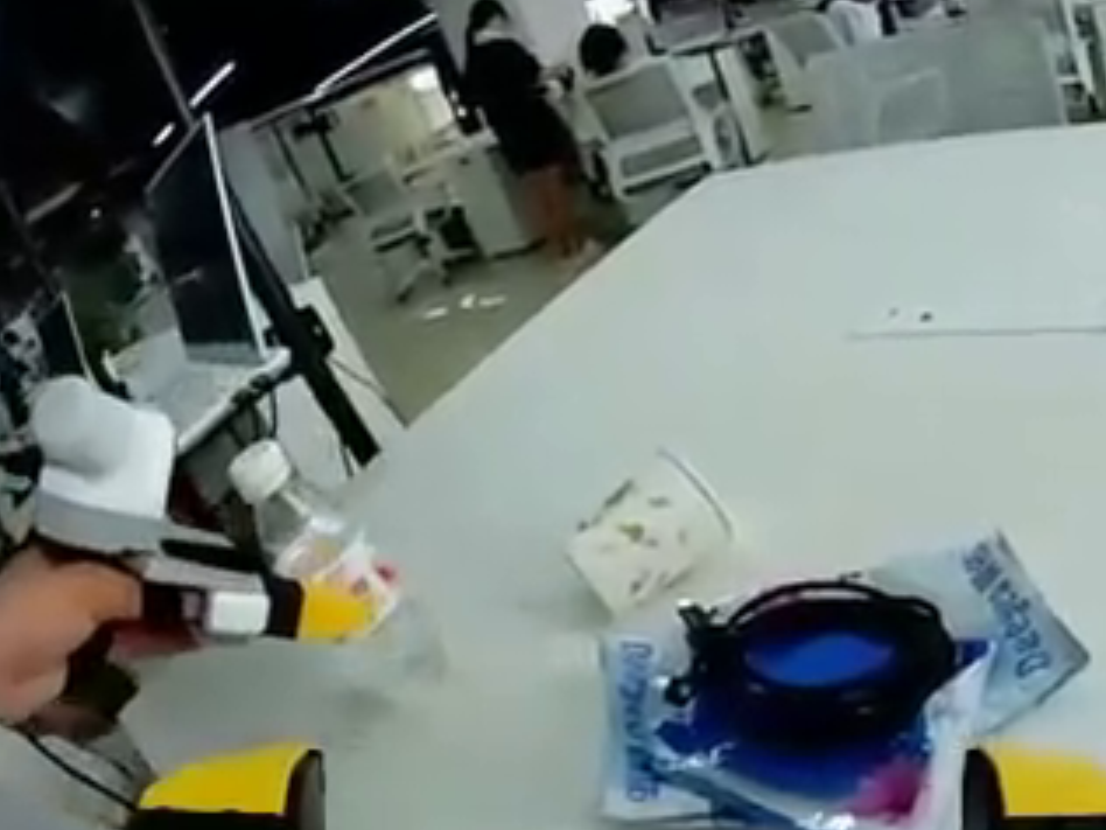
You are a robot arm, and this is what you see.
To grasp the paper cup at column 663, row 520, what opening width is needed in centimeters?

8.4 centimetres.

